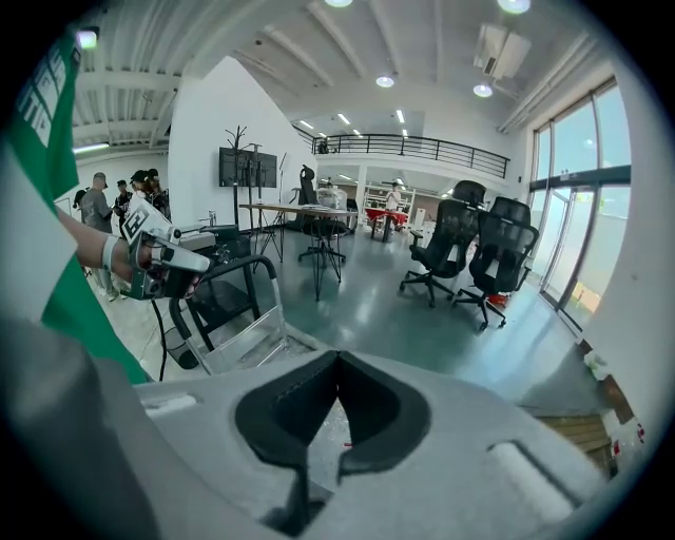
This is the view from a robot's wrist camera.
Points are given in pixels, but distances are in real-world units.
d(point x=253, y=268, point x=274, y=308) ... 3.5ft.
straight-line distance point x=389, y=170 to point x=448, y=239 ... 18.6ft.
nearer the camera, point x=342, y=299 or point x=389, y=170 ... Point x=342, y=299.
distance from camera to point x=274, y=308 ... 2.8ft.
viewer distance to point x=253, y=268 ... 5.5ft.
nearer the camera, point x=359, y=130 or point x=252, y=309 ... Point x=252, y=309.
